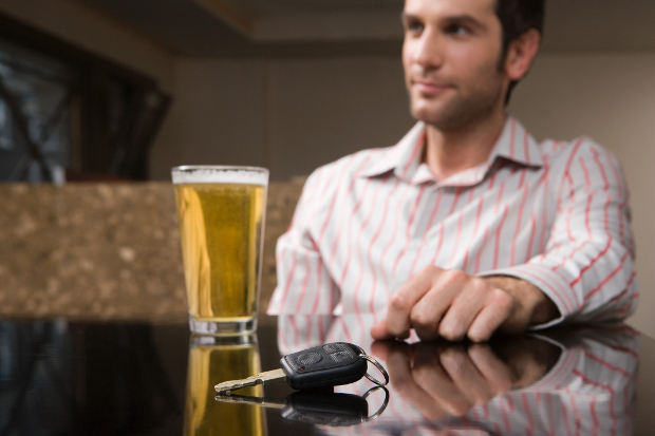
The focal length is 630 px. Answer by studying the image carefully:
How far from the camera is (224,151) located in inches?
278

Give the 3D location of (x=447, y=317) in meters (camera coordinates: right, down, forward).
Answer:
(0.11, 0.09, 0.57)

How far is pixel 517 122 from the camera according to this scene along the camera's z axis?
1.27 m

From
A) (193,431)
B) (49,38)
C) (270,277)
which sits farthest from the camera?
(49,38)

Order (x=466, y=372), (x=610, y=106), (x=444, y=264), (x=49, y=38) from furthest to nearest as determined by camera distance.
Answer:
1. (x=610, y=106)
2. (x=49, y=38)
3. (x=444, y=264)
4. (x=466, y=372)

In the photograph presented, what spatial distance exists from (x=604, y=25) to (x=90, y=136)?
4.77m

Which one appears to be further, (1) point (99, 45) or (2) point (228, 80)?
(2) point (228, 80)

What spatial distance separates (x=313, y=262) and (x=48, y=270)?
3.94 ft

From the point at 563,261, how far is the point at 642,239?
252 inches

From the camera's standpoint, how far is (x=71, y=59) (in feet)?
16.6

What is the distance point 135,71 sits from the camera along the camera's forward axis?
5957 mm

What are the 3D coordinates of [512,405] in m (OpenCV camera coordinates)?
(0.10, 0.10, 0.34)

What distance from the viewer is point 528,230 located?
1.11m

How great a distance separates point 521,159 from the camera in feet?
3.76

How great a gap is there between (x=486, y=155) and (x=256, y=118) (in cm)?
595

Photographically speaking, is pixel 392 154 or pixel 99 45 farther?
pixel 99 45

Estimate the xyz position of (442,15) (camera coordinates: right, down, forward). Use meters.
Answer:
(0.21, -0.37, 1.16)

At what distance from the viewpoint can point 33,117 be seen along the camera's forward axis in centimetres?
482

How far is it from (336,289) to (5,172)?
410 cm

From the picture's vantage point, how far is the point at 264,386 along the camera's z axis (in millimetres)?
385

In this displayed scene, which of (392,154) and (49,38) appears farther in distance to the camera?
(49,38)

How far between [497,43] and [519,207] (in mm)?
327

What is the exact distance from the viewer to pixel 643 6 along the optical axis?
17.4ft
